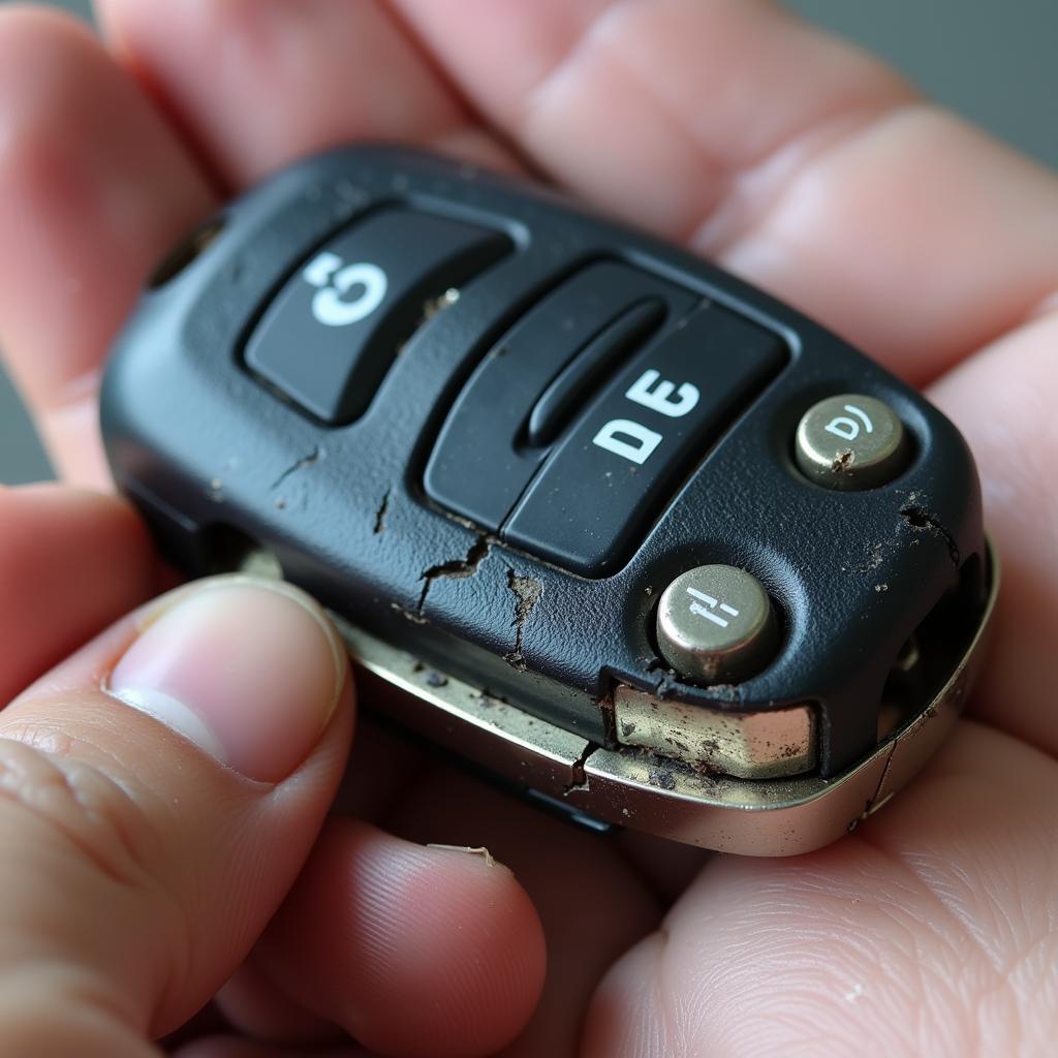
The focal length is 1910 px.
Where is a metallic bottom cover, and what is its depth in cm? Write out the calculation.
Location: (663, 778)
Endpoints: (389, 709), (901, 783)
Size in the image = sqrt((901 - 389)^2 + (783 - 709)^2) = 517 px
Real size ≈ 3.4 cm
Distance from the camera = focal length * real size / size in the image = 1910 * 3.4 / 517 = 12.6 cm
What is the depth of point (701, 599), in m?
0.12
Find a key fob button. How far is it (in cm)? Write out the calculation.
Location: (644, 440)
Endpoints: (539, 555), (751, 323)
Size in the image = sqrt((751 - 539)^2 + (555 - 323)^2) = 314 px
Real size ≈ 2.1 cm
Distance from the camera = focal length * real size / size in the image = 1910 * 2.1 / 314 = 12.8 cm
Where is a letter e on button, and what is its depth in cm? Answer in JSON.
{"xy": [663, 395], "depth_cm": 13.0}
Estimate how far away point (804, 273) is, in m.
0.16
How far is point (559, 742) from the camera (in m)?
0.12
